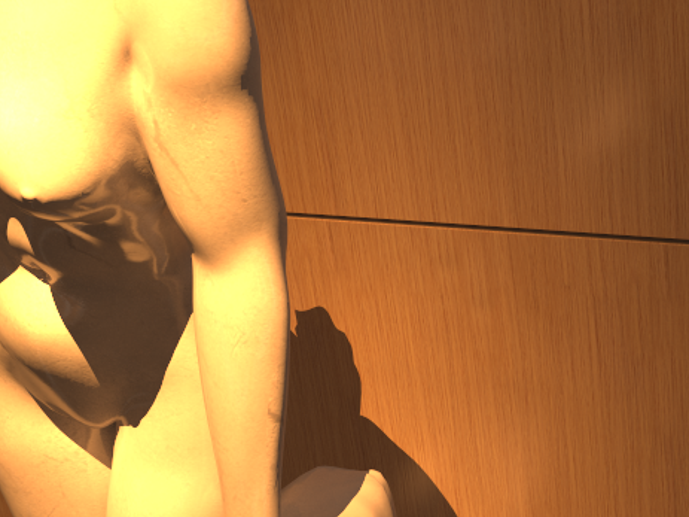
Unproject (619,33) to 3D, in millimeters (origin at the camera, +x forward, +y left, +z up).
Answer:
(1627, -346, 283)

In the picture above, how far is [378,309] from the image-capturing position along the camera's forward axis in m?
1.98

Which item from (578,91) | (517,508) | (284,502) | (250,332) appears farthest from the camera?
(517,508)

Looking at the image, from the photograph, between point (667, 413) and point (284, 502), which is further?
point (667, 413)

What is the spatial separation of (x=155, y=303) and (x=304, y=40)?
1.95ft

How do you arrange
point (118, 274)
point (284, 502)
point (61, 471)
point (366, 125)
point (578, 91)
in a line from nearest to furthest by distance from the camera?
point (118, 274)
point (284, 502)
point (61, 471)
point (578, 91)
point (366, 125)

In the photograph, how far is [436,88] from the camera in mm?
1771

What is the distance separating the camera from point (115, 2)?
1.13m

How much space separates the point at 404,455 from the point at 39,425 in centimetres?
74

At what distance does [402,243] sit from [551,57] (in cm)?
38

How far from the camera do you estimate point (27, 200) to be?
117 cm

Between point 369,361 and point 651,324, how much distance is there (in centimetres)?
45

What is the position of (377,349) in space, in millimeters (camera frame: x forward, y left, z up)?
(2022, -51, -137)

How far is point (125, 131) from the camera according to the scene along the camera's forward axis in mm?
1184

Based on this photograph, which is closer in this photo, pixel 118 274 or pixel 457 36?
pixel 118 274

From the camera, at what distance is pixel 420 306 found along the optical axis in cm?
195

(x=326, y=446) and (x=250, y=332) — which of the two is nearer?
(x=250, y=332)

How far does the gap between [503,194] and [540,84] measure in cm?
18

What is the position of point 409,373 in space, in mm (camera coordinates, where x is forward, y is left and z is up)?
(2017, -100, -173)

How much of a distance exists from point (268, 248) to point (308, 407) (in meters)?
0.95

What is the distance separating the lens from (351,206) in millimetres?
1917

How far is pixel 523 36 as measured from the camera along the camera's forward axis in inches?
66.3

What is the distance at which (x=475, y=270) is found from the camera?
1.88 meters
